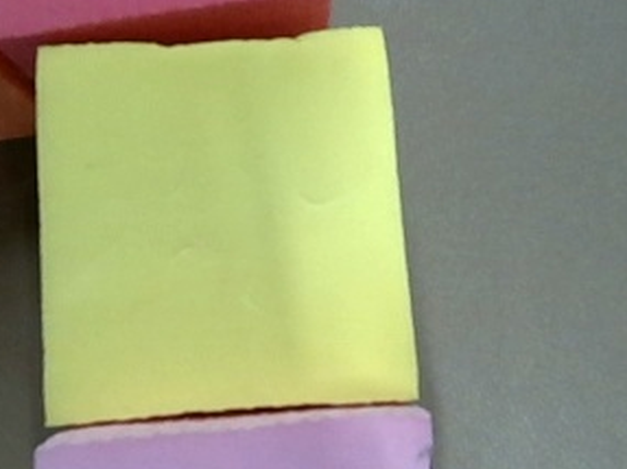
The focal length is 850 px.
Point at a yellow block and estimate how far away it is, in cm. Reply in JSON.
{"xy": [223, 249], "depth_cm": 13.6}
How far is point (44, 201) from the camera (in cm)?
13.8
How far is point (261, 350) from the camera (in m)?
0.136
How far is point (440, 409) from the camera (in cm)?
19.1
